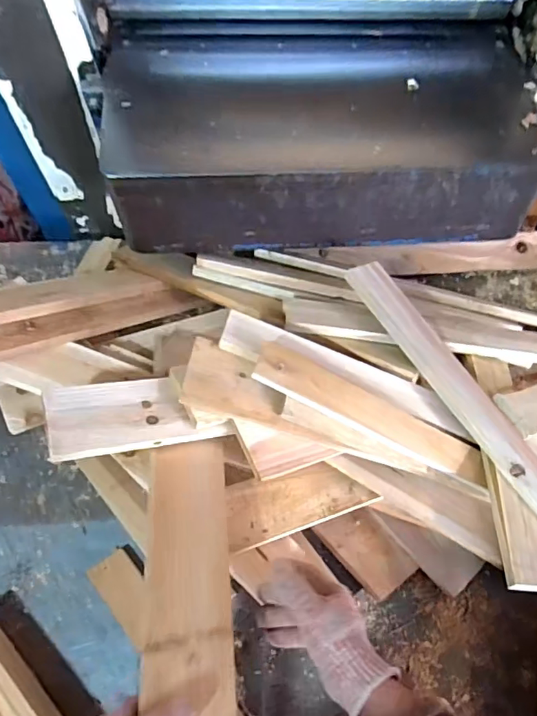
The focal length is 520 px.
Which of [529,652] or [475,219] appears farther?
[475,219]

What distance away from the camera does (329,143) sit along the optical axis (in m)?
0.674

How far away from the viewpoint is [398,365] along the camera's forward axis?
64.7 cm

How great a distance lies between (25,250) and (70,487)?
1.383 feet

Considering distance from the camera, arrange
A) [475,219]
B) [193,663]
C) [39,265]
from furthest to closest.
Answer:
[39,265]
[475,219]
[193,663]

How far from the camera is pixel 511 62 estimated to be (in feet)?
2.414

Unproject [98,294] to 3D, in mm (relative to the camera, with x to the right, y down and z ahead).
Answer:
(-213, -72, 718)

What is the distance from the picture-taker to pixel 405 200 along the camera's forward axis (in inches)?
27.19

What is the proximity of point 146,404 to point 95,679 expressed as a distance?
345mm

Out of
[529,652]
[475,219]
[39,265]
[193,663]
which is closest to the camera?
[193,663]

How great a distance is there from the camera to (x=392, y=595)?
626 millimetres

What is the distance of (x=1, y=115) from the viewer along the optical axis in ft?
2.582

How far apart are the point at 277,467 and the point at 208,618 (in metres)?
0.182

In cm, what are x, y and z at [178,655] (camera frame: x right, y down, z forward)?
(-8.1, 26.3, 42.4)

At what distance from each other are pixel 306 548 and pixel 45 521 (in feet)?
1.173

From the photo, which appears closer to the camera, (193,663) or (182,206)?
(193,663)

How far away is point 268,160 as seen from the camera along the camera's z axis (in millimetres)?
665

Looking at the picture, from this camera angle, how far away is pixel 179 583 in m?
0.465

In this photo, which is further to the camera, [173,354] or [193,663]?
[173,354]

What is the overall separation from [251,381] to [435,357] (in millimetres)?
234

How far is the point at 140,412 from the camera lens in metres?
0.579

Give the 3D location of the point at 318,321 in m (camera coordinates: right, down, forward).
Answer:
(0.067, -0.041, 0.688)

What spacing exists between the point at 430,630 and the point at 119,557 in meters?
0.418
